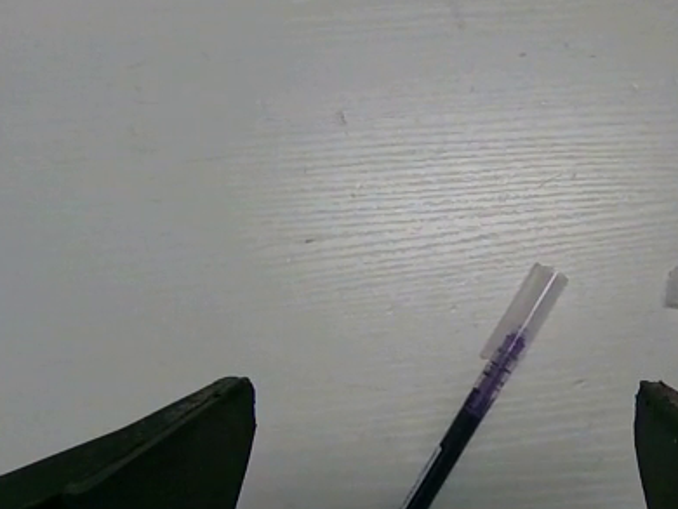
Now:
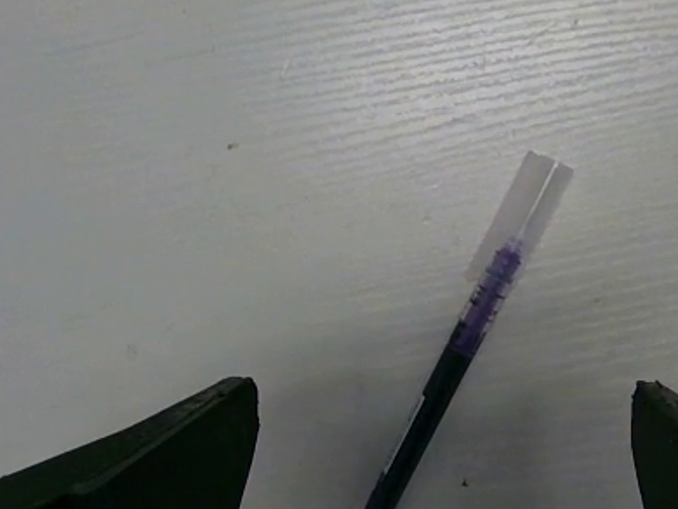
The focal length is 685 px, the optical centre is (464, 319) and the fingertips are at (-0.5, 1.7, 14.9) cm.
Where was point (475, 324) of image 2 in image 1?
[486, 392]
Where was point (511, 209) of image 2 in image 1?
[520, 304]
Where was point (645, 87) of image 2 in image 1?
[623, 224]
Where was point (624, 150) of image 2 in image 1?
[606, 268]
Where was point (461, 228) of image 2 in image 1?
[480, 318]
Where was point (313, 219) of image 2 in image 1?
[365, 301]
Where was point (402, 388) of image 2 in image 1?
[423, 440]
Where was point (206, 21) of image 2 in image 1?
[301, 150]
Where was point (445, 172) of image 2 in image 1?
[471, 274]
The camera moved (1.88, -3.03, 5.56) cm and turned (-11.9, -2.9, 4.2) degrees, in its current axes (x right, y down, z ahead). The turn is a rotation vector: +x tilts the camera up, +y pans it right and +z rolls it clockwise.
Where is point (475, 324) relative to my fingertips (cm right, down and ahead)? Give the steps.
Same point in image 1: (486, 392)
Lens distortion: small
With the camera's turn undone = (486, 392) rotated by (11.9, 2.9, -4.2) degrees = (521, 246)
Shift in y = 246 - 324 = -78 px
Pixels from centre = 246 - 319 = -73 px
Depth = (focal length × move down - pixels from centre × move ahead) / shift = (685 × (-3.03) - (-73) × 5.56) / (-78) = (-2075.55 - (-405.88)) / (-78) = -1669.67 / (-78) = 21.4 cm
Right of the camera = (x - centre x) × depth / focal length = (475 - 464) × 21.4 / 685 = 0.3 cm
Down from the camera = (y - centre y) × depth / focal length = (324 - 319) × 21.4 / 685 = 0.2 cm
Offset = (right, down, depth) - fingertips = (0.3, 0.2, 21.4) - (-0.5, 1.7, 14.9) = (0.8, -1.5, 6.5) cm
Between the fingers? no
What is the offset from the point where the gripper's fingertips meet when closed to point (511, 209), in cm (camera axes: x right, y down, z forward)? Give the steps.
Same point in image 1: (520, 304)
Lens distortion: small
With the camera's turn undone = (520, 304) rotated by (11.9, 2.9, -4.2) degrees = (551, 153)
Shift in y = 153 - 209 = -56 px
Pixels from centre = 153 - 319 = -166 px
Depth = (focal length × move down - pixels from centre × move ahead) / shift = (685 × (-3.03) - (-166) × 5.56) / (-56) = (-2075.55 - (-922.96)) / (-56) = -1152.59 / (-56) = 20.6 cm
Right of the camera = (x - centre x) × depth / focal length = (511 - 464) × 20.6 / 685 = 1.4 cm
Down from the camera = (y - centre y) × depth / focal length = (209 - 319) × 20.6 / 685 = -3.3 cm
Offset = (right, down, depth) - fingertips = (1.4, -3.3, 20.6) - (-0.5, 1.7, 14.9) = (1.9, -5.0, 5.7) cm
Between the fingers? no
